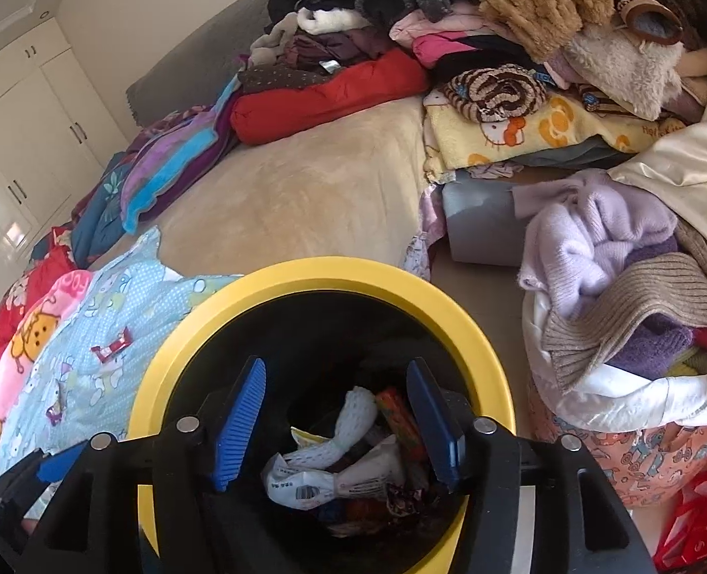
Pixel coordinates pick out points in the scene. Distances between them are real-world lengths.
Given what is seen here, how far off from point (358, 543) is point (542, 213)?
493mm

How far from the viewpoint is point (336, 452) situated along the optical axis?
0.32 metres

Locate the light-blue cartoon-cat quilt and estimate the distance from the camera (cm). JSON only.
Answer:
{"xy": [126, 319], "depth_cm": 37.3}

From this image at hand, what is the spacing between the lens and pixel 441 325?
196mm

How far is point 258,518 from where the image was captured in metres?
0.24

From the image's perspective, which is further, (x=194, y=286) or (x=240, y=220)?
(x=240, y=220)

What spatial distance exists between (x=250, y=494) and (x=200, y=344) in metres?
0.17

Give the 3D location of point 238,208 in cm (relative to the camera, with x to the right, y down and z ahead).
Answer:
(-19.7, -13.6, 49.7)

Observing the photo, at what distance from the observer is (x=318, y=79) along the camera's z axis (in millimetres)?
655

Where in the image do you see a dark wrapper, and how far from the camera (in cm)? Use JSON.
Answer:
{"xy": [402, 499], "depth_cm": 27.1}

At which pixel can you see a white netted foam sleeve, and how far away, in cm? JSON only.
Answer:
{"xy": [349, 426], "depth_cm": 32.9}

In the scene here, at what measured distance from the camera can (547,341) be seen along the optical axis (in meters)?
0.29

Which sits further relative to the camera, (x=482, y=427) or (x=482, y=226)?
(x=482, y=226)

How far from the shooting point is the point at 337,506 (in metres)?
0.29

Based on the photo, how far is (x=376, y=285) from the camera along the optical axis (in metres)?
0.23

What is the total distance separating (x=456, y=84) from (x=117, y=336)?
2.521 ft

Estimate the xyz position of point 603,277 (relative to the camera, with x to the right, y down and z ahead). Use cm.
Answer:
(30.6, -1.1, 28.7)

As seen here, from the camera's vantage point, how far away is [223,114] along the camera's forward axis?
0.73m

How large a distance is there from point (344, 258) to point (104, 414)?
0.35 meters

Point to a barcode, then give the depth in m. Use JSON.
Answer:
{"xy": [304, 491], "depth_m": 0.283}

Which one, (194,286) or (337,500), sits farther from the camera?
(194,286)

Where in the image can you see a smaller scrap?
[55,408]
